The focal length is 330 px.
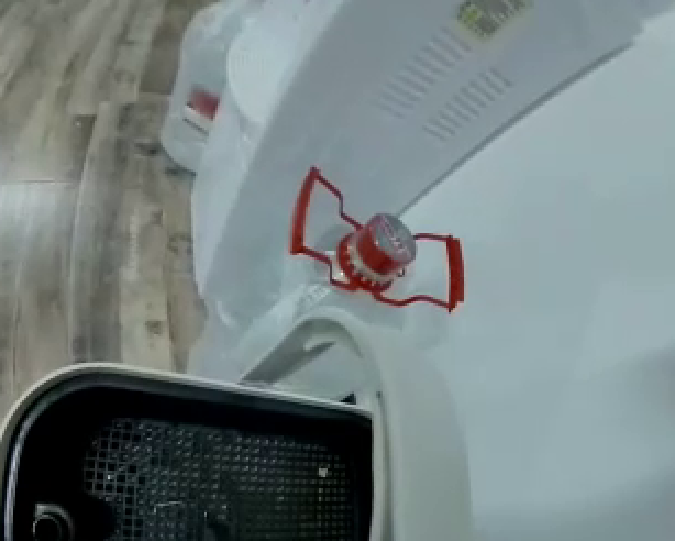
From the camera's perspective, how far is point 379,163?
49.9 cm

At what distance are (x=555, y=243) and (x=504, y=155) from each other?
0.16 metres

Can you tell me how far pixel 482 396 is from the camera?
1.406 feet

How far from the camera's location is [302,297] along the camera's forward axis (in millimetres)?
369

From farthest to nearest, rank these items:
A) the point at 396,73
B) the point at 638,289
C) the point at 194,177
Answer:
the point at 194,177, the point at 396,73, the point at 638,289

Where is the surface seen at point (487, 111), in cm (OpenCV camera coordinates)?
(18.5, -22.3, 42.5)

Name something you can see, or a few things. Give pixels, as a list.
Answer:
- container [187,502]

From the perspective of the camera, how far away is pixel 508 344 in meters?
0.41

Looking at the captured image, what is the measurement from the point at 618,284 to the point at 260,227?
51.5 cm

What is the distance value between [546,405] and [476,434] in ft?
0.42

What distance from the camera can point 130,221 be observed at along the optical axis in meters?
0.78

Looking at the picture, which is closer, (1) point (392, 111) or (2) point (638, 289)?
(2) point (638, 289)

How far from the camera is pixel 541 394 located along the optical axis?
353 millimetres

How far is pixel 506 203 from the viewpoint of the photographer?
445mm

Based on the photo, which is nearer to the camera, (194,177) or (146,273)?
(146,273)

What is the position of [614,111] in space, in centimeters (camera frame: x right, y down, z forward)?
(31.1, -22.1, 32.6)

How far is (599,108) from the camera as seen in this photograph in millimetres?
342

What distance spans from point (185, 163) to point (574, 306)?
0.94 m
